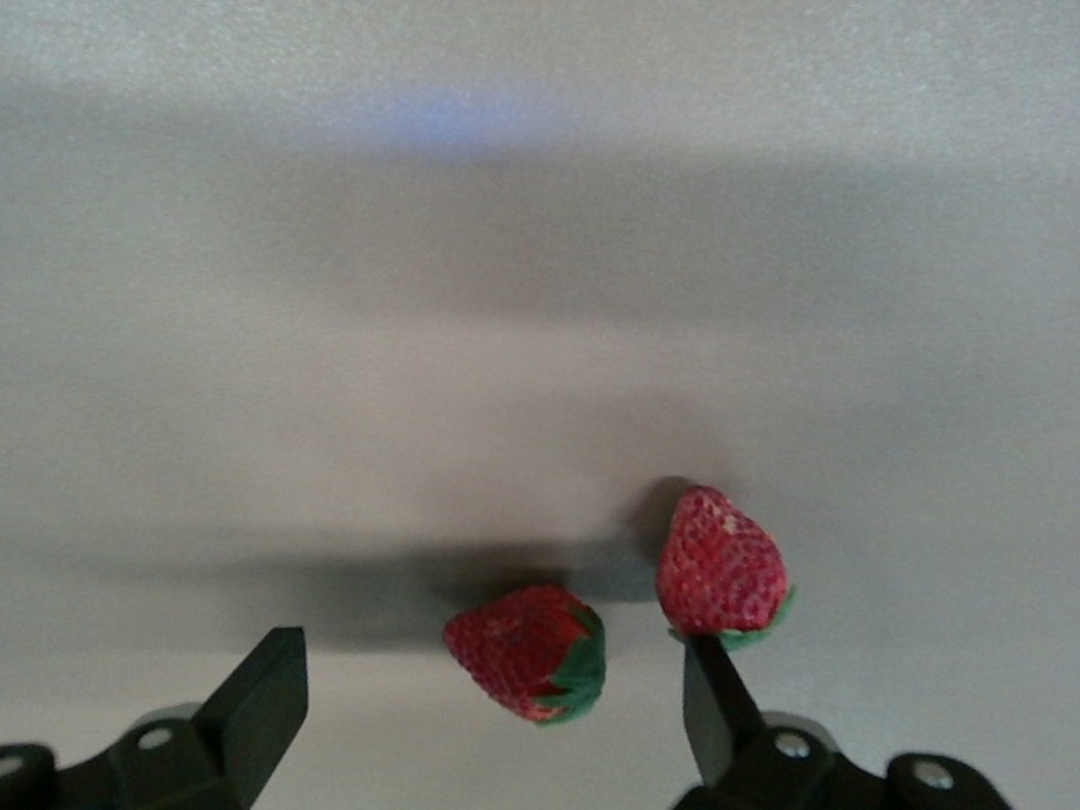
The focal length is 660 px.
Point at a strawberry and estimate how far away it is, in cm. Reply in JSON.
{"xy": [530, 645], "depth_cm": 14.8}
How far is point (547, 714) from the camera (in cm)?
14.6
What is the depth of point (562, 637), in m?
0.148
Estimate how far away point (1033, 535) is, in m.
0.174
